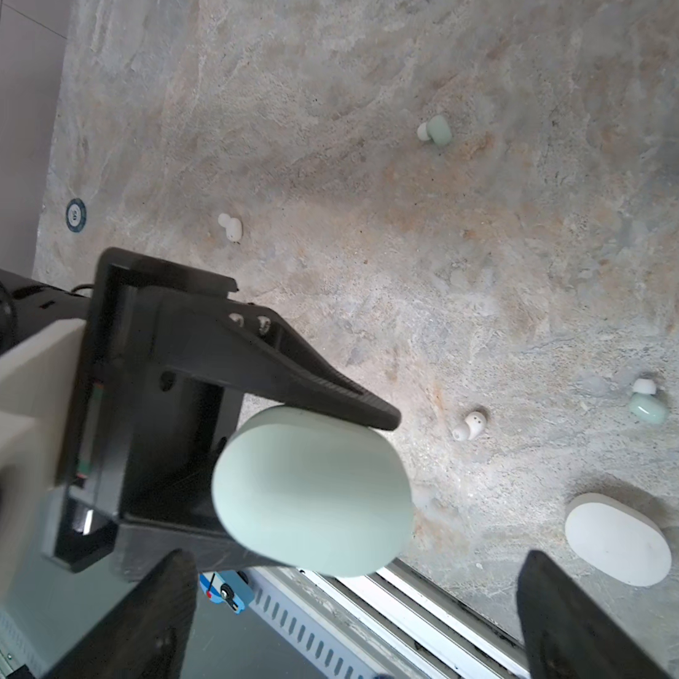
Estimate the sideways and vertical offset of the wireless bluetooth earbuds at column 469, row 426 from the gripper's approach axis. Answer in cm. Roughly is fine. Right 10 centimetres; down 11 centimetres.
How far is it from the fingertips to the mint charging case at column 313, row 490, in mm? 25 millimetres.
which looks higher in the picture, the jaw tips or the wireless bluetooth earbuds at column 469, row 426 The wireless bluetooth earbuds at column 469, row 426.
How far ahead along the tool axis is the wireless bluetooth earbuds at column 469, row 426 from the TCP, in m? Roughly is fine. 0.19 metres.
